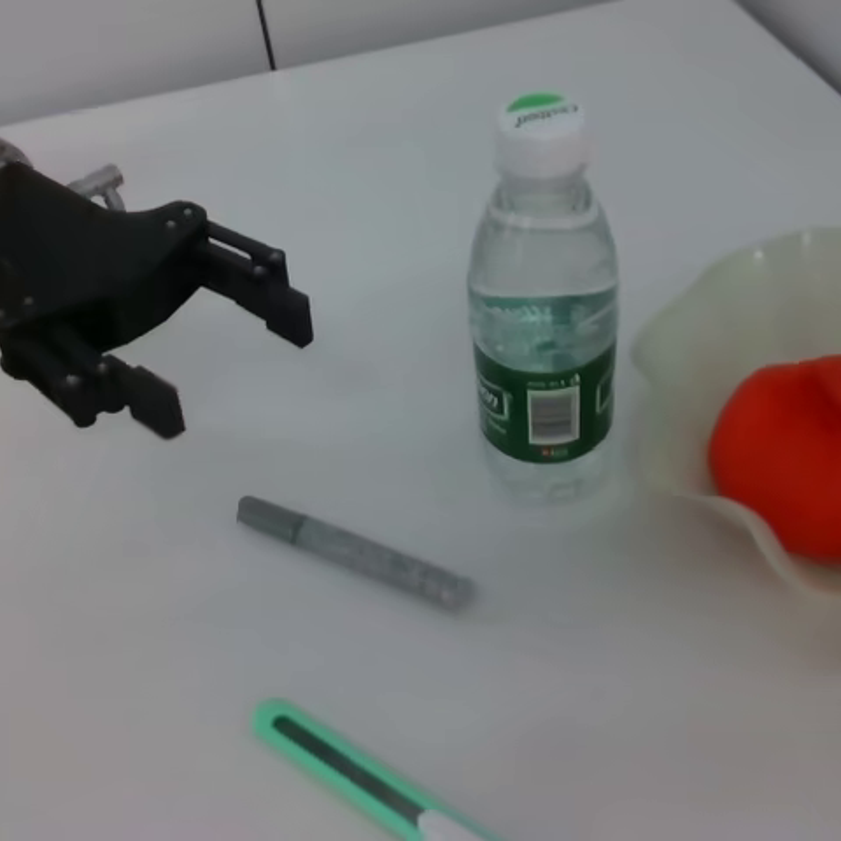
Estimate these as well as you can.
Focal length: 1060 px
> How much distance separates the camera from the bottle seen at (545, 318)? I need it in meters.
~0.406 meters
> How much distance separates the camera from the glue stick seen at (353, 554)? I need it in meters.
~0.451 meters
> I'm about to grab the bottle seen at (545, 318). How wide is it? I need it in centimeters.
~5.8 centimeters
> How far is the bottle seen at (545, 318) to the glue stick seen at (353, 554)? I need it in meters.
~0.132 meters
